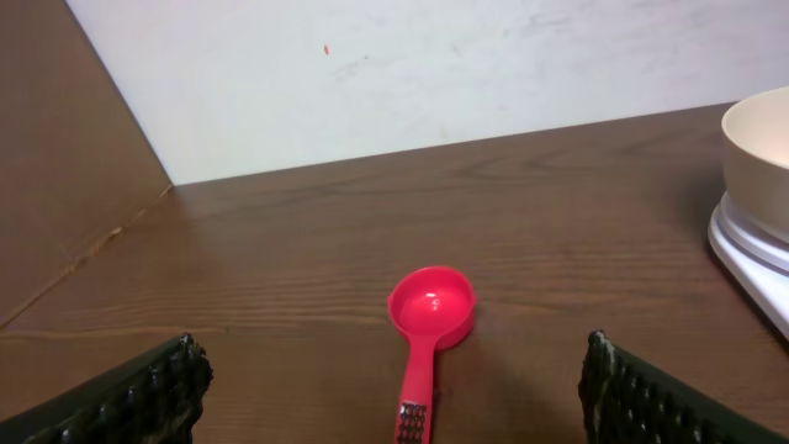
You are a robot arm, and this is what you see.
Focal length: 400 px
lateral correction for the scoop at [432, 297] = Right 3 cm
side offset the scale at [752, 252] = Right 24 cm
TCP to the scoop at [432, 297] along tool axis = 20 cm
